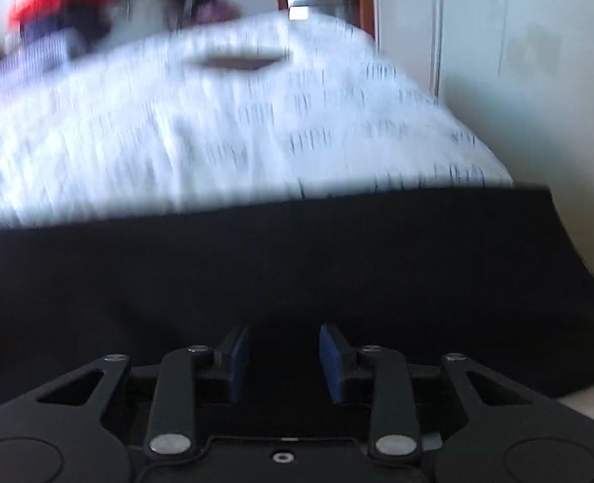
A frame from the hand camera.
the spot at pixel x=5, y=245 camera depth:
20 cm
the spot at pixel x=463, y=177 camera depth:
23 cm
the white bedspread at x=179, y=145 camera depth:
30 cm
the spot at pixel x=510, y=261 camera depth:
17 cm
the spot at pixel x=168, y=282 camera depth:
18 cm
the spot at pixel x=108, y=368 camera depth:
8 cm
